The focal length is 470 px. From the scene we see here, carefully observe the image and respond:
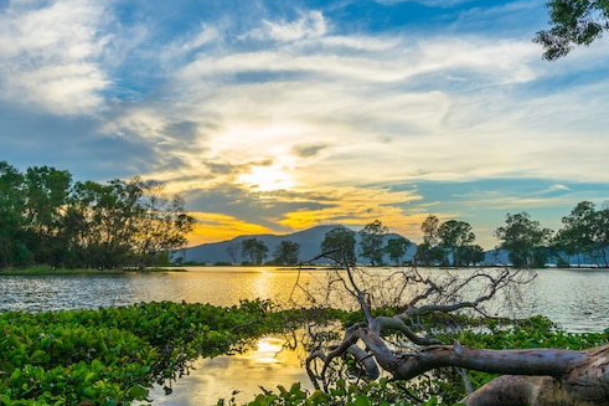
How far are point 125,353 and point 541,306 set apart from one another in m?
24.6

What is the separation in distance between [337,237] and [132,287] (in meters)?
37.8

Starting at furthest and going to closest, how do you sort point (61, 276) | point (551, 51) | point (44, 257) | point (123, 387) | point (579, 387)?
point (44, 257) > point (61, 276) > point (551, 51) > point (123, 387) > point (579, 387)

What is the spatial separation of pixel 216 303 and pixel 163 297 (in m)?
5.86

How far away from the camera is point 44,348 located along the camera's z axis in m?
8.17

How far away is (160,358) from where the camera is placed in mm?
10741

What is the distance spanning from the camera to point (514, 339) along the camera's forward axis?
1008 cm

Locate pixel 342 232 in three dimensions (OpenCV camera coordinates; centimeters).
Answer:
(624, 479, 7691)

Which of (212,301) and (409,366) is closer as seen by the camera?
(409,366)

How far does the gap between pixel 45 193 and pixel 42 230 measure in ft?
20.6

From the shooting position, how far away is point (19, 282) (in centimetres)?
4447

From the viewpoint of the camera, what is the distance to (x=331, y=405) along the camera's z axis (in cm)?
642

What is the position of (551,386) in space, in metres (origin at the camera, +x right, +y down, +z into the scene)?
(1.95, 1.45, 3.83)

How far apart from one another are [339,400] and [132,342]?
5.57 metres

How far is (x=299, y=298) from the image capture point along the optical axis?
3078 centimetres

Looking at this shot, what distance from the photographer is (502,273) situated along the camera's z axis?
1015 cm

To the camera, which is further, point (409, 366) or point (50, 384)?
point (50, 384)

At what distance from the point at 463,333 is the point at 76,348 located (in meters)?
9.34

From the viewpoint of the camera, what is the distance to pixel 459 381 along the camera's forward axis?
27.9 feet

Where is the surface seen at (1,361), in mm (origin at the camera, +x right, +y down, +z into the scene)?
(-4757, 2486, 7298)

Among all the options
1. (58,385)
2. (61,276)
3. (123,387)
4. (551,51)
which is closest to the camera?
(58,385)

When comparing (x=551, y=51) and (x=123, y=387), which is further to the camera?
(x=551, y=51)

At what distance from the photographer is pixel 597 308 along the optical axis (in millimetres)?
25692
